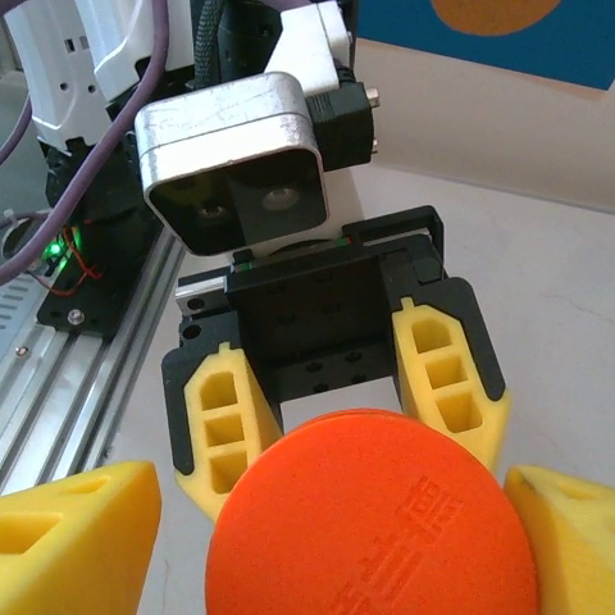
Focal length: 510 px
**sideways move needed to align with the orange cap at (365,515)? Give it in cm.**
0.5 to the right

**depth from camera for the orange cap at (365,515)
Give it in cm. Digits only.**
7.8

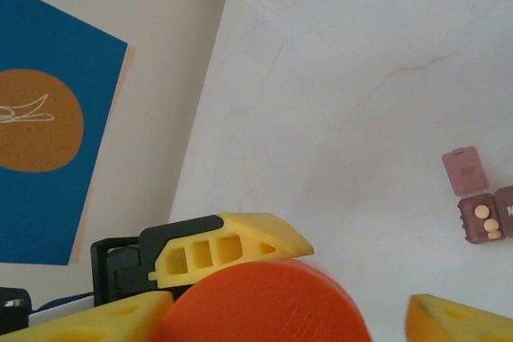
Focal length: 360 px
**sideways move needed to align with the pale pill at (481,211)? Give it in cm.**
15.7 to the right

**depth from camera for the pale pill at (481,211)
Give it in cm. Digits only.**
28.8

